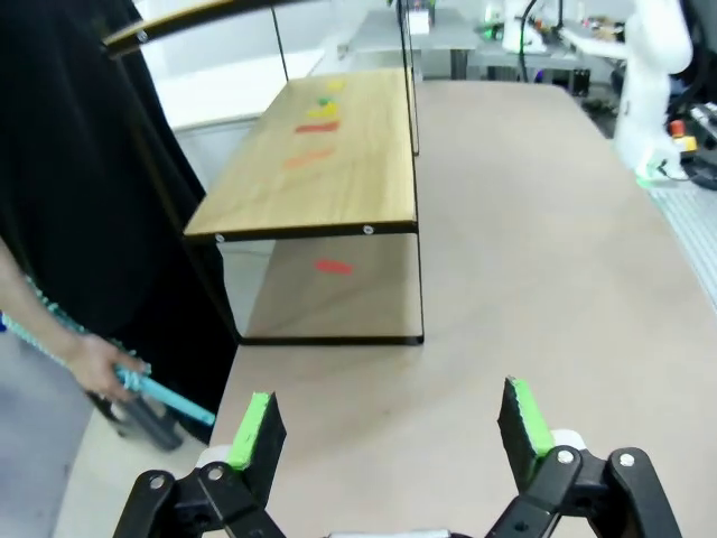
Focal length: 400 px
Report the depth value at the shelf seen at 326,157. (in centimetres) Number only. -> 39.1
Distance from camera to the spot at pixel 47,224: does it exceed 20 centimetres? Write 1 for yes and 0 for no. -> 1
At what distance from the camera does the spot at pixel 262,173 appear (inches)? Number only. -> 15.1
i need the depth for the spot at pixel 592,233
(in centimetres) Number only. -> 50.4
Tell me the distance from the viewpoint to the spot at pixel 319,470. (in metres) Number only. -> 0.335
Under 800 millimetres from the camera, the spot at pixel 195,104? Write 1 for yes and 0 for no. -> 0
